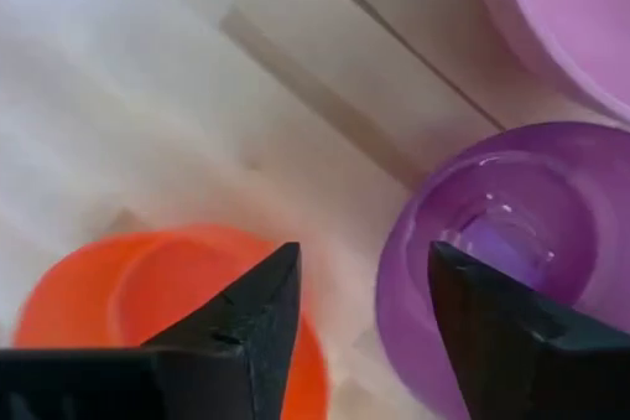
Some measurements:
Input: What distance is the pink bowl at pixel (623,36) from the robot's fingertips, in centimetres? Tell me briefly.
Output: It's 14.6cm.
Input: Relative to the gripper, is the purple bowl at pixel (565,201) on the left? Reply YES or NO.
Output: NO
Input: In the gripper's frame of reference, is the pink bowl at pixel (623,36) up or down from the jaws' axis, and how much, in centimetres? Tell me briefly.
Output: Move the gripper 5.9cm up.
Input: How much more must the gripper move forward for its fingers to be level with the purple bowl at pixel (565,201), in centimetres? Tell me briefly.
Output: Estimated 6.4cm.
